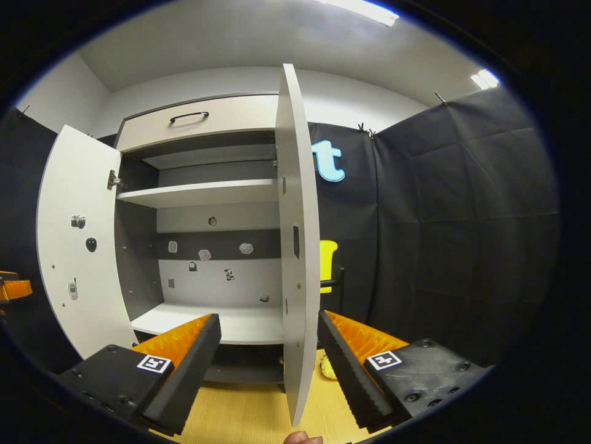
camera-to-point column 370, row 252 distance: 78 centimeters
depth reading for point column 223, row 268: 60 centimeters
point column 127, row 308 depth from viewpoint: 30 centimeters
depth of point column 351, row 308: 75 centimeters
